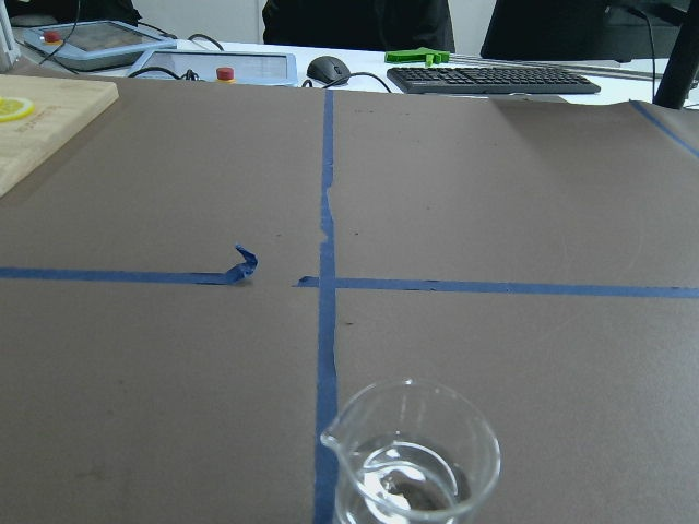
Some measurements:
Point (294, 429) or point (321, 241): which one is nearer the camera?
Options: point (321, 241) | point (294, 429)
point (294, 429)
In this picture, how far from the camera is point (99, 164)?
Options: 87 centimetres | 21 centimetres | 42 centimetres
42 centimetres
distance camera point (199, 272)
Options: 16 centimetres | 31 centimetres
31 centimetres
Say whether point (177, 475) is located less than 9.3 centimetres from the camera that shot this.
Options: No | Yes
No
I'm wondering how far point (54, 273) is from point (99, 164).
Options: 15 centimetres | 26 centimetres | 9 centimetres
15 centimetres
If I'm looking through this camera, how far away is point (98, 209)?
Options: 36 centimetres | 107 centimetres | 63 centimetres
36 centimetres
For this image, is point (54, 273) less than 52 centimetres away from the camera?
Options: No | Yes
Yes
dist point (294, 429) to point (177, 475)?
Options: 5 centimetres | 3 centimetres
5 centimetres
